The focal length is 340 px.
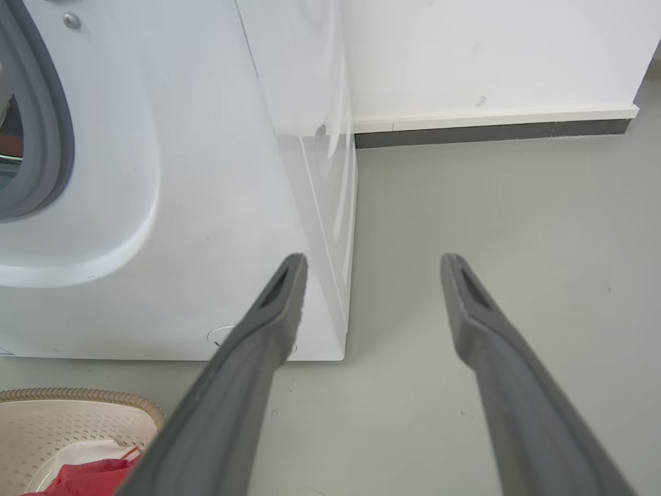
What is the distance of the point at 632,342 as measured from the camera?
1.490ft

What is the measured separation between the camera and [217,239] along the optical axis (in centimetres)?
30.3

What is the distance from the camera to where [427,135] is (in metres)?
0.84

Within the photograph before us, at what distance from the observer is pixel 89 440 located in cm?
47.4

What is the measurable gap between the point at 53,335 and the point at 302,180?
17.79 inches

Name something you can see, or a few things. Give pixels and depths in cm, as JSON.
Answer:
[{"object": "white wall", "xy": [480, 55], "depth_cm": 68.5}, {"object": "dark baseboard", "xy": [494, 130], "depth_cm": 80.3}]

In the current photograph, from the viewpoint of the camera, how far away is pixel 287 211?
0.886 ft

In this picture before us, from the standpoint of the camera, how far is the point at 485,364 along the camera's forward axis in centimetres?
7.6

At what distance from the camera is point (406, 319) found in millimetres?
550

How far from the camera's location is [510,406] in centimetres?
6.4

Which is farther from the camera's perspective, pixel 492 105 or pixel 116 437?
pixel 492 105

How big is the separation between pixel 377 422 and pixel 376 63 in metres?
0.70

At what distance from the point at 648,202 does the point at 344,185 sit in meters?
0.63

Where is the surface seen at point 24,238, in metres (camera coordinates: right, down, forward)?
(-0.307, -0.009, 0.363)

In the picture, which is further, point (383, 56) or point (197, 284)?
point (383, 56)

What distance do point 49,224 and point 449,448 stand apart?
508mm

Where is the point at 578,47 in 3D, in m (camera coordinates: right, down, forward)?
(0.517, -0.423, 0.640)

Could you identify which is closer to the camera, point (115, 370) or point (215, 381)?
point (215, 381)
